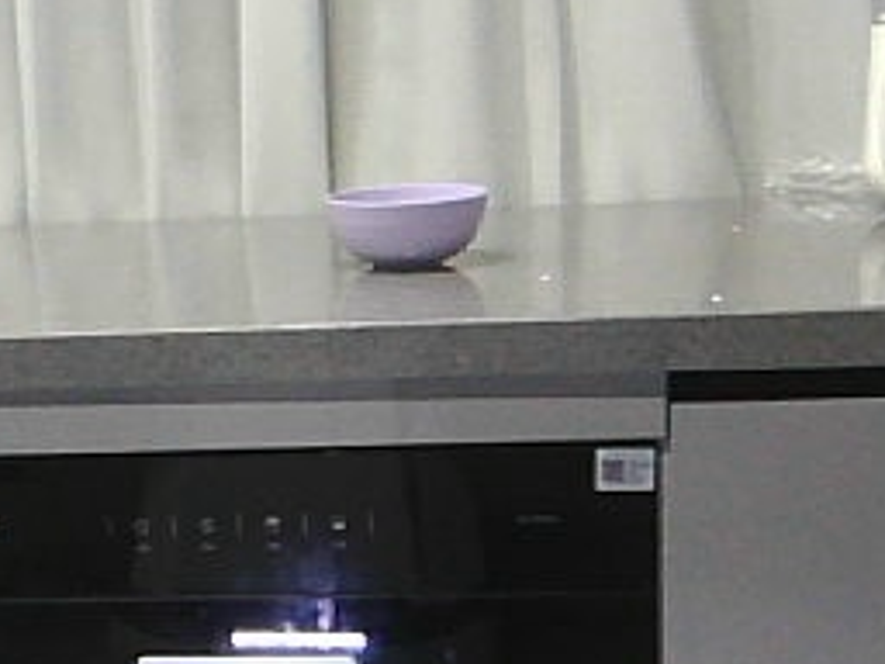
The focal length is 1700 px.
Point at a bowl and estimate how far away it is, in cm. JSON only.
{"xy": [402, 226], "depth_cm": 133.0}
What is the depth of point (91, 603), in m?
1.24
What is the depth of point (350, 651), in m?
1.23
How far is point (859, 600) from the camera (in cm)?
117.2
